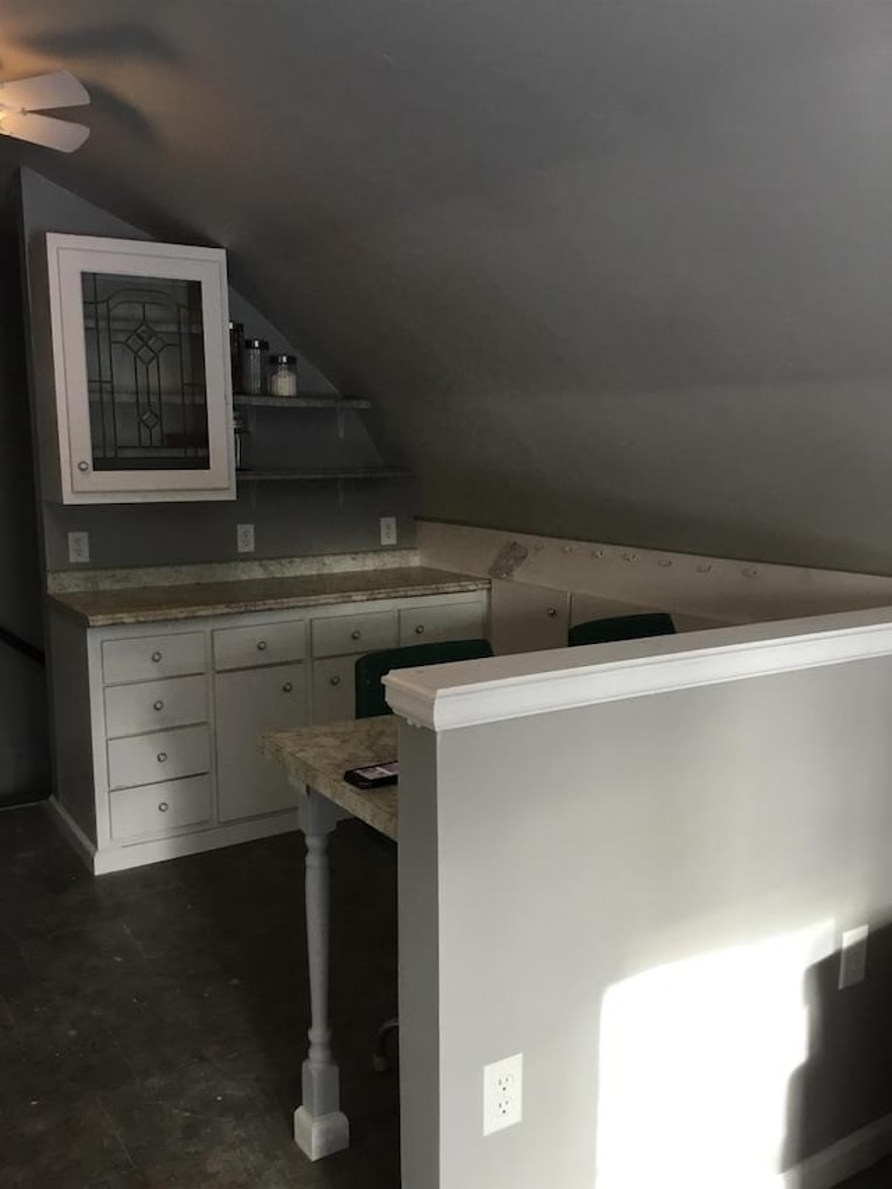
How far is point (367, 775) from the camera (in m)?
1.76
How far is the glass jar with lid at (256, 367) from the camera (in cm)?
373.6
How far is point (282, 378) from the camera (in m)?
3.77
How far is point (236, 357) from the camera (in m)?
3.69
